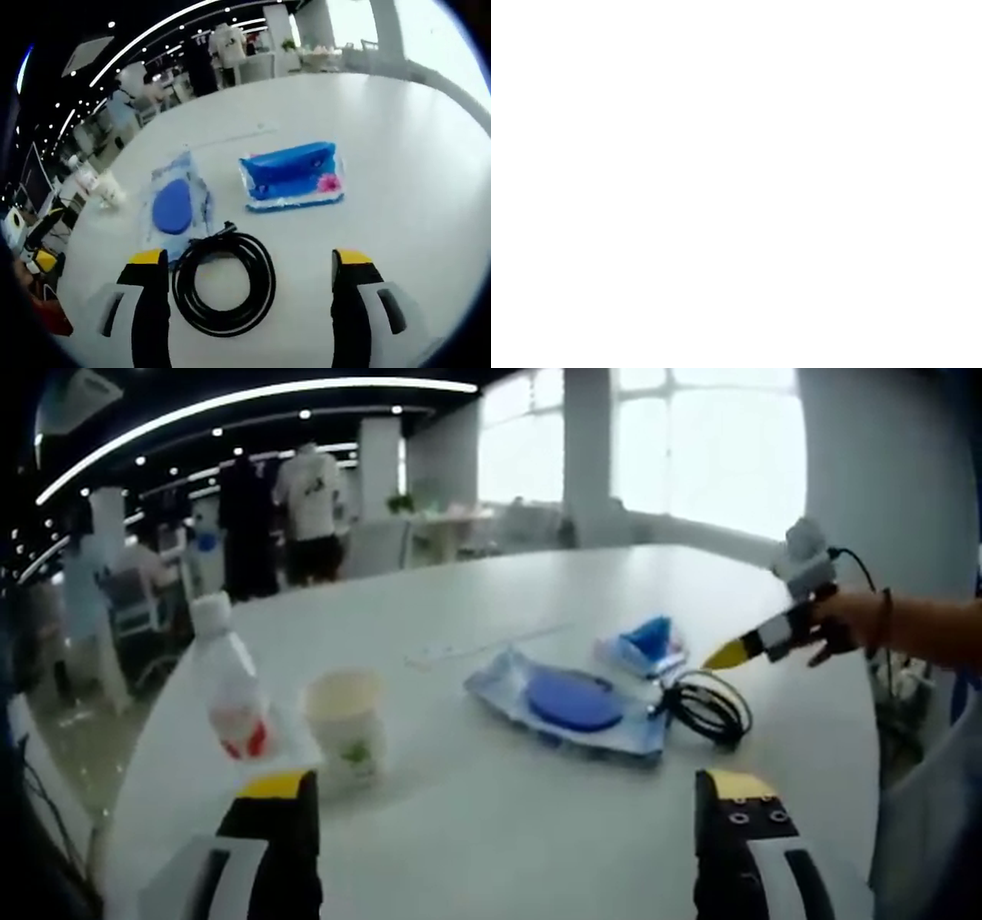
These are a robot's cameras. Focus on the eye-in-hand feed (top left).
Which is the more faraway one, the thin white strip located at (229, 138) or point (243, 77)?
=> point (243, 77)
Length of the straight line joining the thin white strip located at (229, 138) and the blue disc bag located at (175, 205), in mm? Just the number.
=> 197
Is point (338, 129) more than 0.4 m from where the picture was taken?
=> no
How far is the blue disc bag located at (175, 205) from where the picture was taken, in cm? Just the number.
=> 23.5
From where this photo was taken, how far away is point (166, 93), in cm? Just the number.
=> 255.7
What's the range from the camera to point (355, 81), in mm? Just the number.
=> 527
